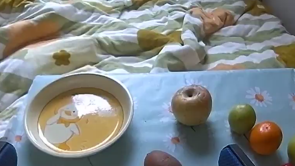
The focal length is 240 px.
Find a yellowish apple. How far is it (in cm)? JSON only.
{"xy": [191, 104], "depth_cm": 40.1}
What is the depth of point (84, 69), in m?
0.91
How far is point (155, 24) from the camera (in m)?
1.15
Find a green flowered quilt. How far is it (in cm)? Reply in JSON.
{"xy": [81, 36], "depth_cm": 107.4}
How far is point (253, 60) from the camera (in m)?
0.83
